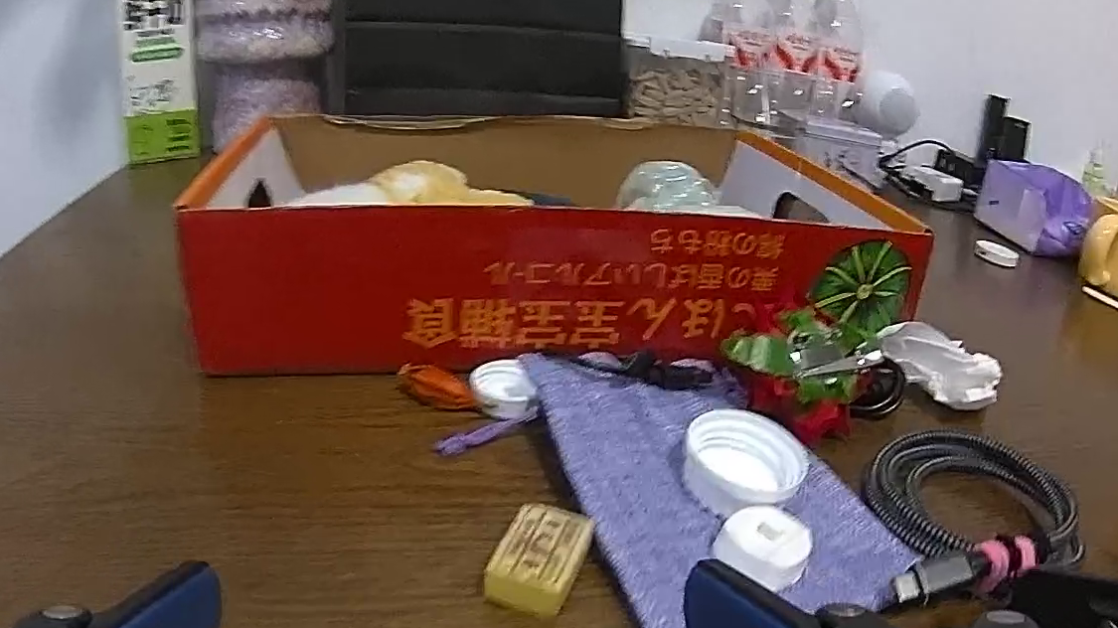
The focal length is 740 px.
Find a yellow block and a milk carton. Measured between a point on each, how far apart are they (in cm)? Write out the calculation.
Yellow block: pixel (540, 559), depth ≈ 19.2 cm
Milk carton: pixel (154, 48), depth ≈ 61.3 cm
Offset in the image plane ≈ 47.6 cm
Depth offset = 61.3 − 19.2 = 42.1 cm
Straight-line distance = √(offset in the image plane² + depth offset²) = √(47.6² + 42.1²) = 63.5 cm
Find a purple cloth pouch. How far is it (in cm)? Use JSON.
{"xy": [659, 505], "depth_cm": 21.7}
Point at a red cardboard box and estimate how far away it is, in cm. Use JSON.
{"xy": [550, 296], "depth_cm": 28.3}
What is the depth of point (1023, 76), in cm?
72.3
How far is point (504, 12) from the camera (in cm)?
60.8
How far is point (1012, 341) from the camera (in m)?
0.359
